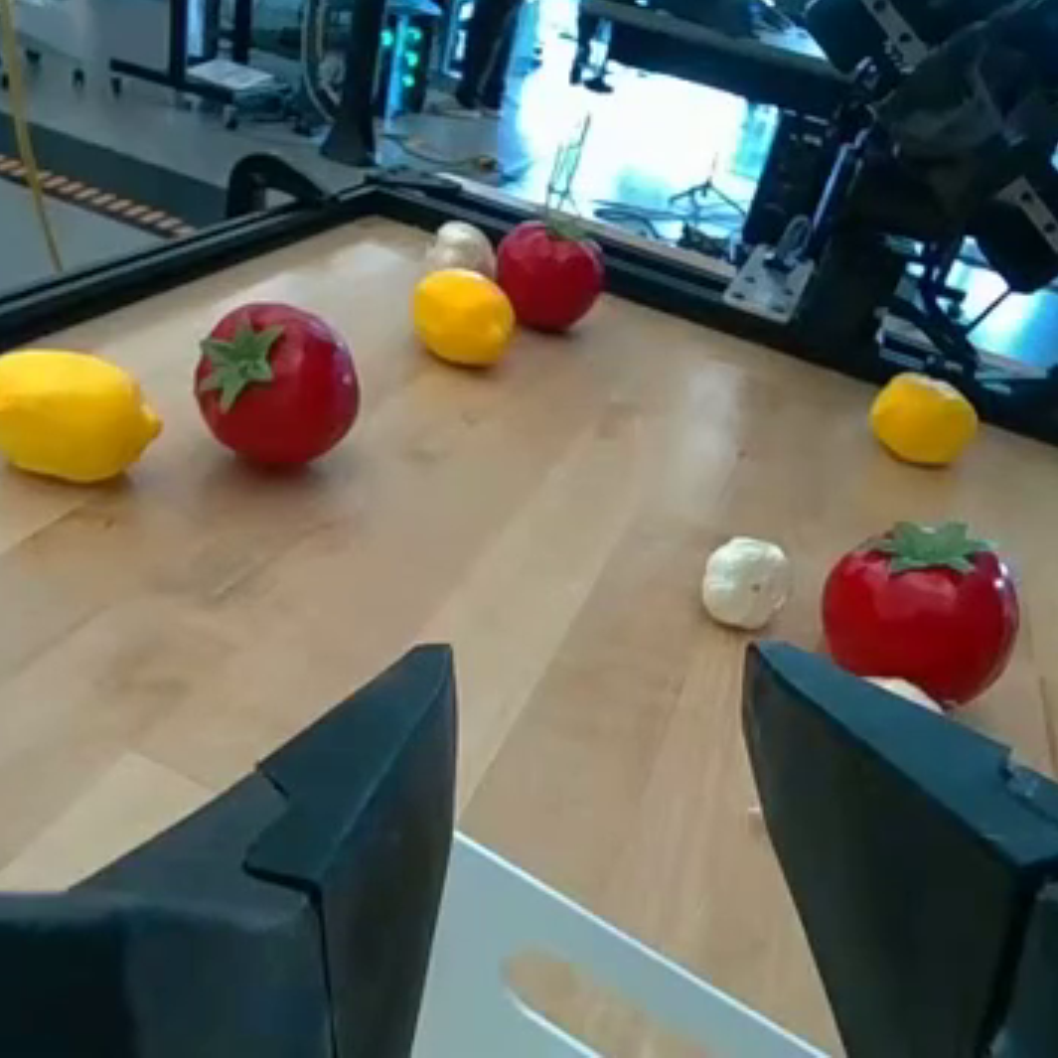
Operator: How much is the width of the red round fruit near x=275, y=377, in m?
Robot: 0.065 m.
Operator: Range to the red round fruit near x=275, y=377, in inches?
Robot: 15.1 in.
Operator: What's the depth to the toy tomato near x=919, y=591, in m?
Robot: 0.346 m.
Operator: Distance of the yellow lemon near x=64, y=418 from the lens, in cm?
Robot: 35.8 cm.
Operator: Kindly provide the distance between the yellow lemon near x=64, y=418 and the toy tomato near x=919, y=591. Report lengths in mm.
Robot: 320 mm.
